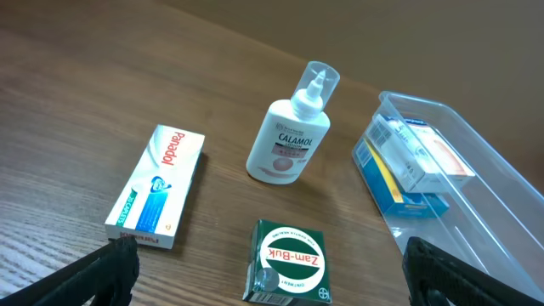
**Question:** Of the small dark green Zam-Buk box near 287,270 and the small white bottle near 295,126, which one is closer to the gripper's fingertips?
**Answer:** small dark green Zam-Buk box

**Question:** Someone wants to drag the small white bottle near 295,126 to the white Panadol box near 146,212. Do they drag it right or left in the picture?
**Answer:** left

